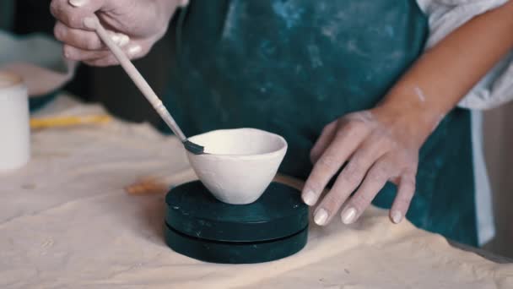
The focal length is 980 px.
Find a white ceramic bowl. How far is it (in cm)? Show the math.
Location: (238, 162)
Edges: (193, 169), (284, 155)
Apparent size = √((284 - 193)² + (169 - 155)²) = 92 px
Real size ≈ 8.7 cm
Depth = focal length · real size / apparent size = 980 · 8.7 / 92 = 92.7 cm
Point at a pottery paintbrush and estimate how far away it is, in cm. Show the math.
Location: (143, 84)
Edges: (89, 19), (198, 154)
Apparent size = √((198 - 89)² + (154 - 19)²) = 174 px
Real size ≈ 16.8 cm
Depth = focal length · real size / apparent size = 980 · 16.8 / 174 = 94.6 cm
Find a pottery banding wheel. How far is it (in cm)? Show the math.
Location: (234, 225)
Edges: (165, 223), (307, 226)
Apparent size = √((307 - 165)² + (226 - 223)²) = 142 px
Real size ≈ 13.3 cm
Depth = focal length · real size / apparent size = 980 · 13.3 / 142 = 91.8 cm
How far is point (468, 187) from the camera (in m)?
1.287
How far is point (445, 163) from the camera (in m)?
1.220
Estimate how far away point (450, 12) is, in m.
1.104
